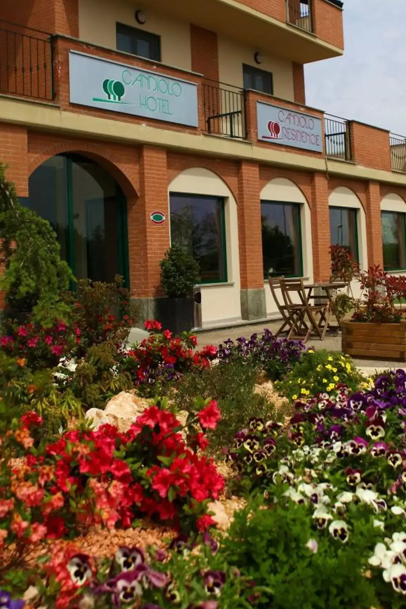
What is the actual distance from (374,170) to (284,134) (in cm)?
475

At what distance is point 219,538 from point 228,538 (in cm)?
5

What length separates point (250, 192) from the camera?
13.8 meters

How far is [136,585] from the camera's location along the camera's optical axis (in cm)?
222

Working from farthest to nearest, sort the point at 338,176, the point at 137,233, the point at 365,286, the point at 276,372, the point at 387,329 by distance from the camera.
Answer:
the point at 338,176
the point at 137,233
the point at 365,286
the point at 387,329
the point at 276,372

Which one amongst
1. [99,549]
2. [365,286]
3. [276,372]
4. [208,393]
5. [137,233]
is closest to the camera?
[99,549]

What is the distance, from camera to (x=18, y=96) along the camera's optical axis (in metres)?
9.22

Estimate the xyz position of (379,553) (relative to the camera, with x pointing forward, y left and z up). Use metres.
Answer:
(2.47, -0.65, -0.91)

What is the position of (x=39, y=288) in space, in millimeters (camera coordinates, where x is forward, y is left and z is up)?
(4651, 1150, 119)

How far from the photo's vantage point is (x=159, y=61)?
12.7 metres

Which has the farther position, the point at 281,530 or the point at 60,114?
the point at 60,114

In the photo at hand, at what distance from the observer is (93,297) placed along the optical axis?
5.75 meters

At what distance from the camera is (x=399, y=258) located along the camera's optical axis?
20.5 meters

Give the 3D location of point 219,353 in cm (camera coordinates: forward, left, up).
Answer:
(640, -16, -47)

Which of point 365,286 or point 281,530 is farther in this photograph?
point 365,286

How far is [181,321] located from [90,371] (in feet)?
21.2

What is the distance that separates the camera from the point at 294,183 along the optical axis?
15.4 metres

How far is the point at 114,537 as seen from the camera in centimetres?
302

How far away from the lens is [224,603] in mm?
2178

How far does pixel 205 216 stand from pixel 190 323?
269 cm

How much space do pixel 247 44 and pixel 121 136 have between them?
6257mm

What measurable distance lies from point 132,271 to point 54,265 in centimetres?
672

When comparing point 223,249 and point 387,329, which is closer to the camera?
point 387,329
